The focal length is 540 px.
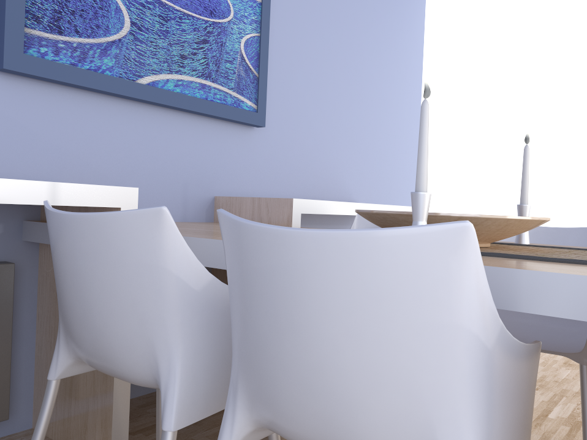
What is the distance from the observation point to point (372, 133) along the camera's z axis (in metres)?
3.65

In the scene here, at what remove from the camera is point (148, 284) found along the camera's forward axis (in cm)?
104

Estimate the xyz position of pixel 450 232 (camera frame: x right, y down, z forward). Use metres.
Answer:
(0.19, 0.02, 0.66)

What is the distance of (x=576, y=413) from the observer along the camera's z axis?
7.41 ft

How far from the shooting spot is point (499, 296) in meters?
0.87

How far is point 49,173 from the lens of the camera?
6.19 ft

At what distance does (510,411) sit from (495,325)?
0.50 feet

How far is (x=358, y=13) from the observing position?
11.3 ft

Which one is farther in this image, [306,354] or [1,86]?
[1,86]

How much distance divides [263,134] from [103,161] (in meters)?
0.94

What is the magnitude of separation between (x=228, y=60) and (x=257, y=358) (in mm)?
1865

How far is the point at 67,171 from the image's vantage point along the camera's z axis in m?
1.94

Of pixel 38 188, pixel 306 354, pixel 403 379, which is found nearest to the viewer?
pixel 403 379

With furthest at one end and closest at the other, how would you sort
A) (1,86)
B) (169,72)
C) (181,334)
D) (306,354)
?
(169,72) > (1,86) > (181,334) > (306,354)

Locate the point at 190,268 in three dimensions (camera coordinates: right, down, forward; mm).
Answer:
(-201, 95, 1061)

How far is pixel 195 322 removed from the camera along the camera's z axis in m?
1.08

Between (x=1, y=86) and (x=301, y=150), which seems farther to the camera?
(x=301, y=150)

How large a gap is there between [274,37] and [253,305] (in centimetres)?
224

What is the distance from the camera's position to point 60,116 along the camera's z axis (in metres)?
1.91

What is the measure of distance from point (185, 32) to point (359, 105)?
153 centimetres

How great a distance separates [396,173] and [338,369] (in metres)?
3.33

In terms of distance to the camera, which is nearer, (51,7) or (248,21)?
(51,7)

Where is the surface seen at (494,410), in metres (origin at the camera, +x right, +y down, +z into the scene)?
(0.27, 0.26, 0.74)
